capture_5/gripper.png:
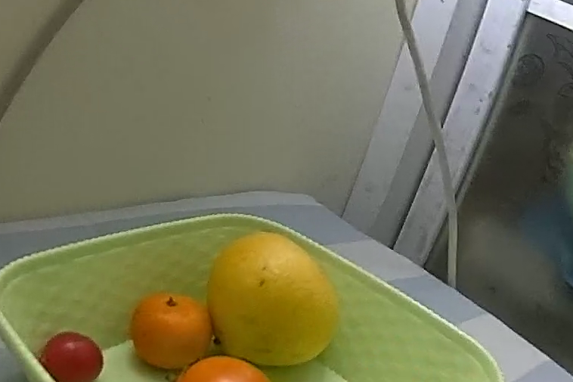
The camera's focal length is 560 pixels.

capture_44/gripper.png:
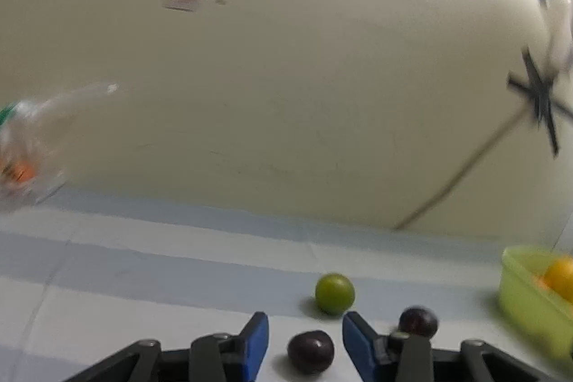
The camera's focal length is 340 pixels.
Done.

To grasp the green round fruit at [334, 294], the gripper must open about 2.9 centimeters.
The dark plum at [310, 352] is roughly 2.7 centimeters across.
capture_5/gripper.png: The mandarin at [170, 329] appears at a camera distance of 24.3 centimeters.
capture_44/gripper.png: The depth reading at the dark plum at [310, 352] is 18.0 centimeters.
